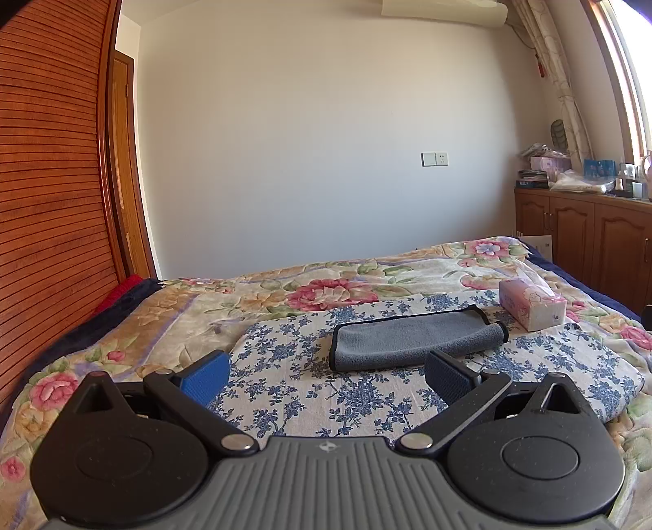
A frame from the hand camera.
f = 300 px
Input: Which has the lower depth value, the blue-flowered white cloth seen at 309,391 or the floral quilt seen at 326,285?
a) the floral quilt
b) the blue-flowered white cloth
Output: b
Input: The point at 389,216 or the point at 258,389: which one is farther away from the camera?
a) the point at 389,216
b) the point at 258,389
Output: a
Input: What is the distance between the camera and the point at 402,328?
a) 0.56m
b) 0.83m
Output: a
